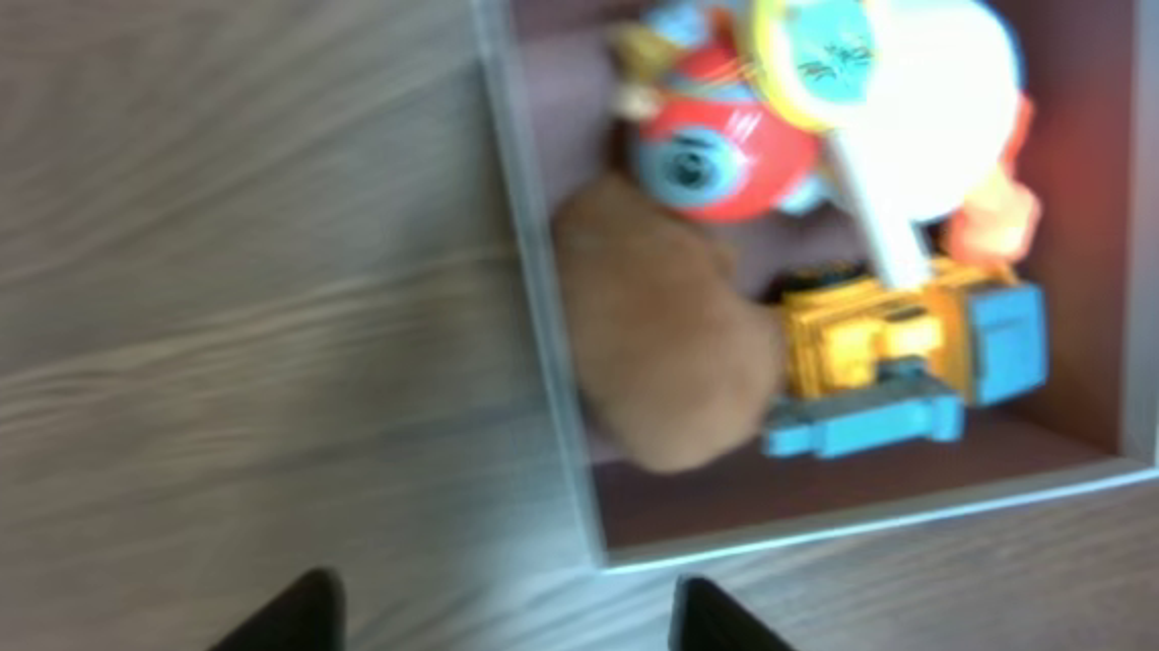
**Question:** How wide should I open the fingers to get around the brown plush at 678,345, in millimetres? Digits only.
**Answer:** 61

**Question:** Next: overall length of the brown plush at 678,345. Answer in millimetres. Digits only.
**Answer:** 103

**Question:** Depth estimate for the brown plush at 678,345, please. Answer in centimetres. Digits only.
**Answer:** 21.1

